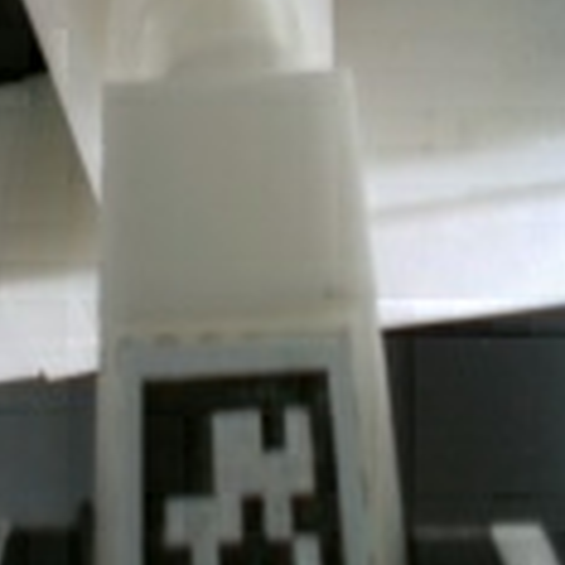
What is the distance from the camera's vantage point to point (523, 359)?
218 millimetres

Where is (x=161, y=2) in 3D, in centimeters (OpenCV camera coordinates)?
(-1.4, -1.9, 9.0)

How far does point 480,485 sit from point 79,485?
0.439 ft

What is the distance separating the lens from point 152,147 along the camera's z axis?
0.080 m

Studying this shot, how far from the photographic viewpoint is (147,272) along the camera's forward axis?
0.077 meters

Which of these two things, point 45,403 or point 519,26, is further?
point 45,403

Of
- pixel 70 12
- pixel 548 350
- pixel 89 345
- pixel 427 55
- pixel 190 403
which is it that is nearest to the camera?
pixel 190 403

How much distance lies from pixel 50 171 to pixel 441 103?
0.249ft

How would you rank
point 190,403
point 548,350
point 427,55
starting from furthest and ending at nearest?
point 548,350, point 427,55, point 190,403

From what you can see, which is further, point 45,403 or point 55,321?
point 45,403

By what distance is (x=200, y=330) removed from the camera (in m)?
0.076

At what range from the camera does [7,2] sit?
0.148 metres

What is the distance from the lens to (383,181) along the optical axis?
0.412 ft

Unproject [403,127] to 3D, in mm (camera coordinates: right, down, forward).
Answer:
(19, -14, 125)

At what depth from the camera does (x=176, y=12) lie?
0.089 meters

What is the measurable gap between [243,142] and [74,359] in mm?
86

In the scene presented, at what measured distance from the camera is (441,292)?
14.1 cm

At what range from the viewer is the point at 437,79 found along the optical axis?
12.7 cm

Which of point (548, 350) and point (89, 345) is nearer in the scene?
point (89, 345)

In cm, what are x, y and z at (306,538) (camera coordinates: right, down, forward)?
(0.2, 1.3, 7.3)

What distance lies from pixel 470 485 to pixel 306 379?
0.193 m

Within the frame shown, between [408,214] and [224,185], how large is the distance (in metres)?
0.057
